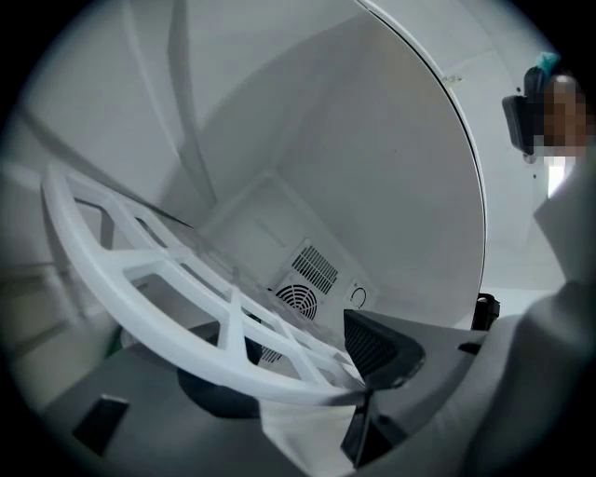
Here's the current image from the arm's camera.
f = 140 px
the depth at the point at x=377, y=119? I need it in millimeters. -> approximately 73mm
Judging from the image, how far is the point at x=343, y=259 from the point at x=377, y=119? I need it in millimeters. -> approximately 217mm
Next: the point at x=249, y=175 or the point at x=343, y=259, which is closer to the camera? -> the point at x=249, y=175
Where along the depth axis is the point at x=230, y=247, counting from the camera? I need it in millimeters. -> approximately 173mm
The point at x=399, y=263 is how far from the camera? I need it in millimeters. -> approximately 178mm
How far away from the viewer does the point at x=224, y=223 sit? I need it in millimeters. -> approximately 171mm
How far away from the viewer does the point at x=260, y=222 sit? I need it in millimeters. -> approximately 192mm
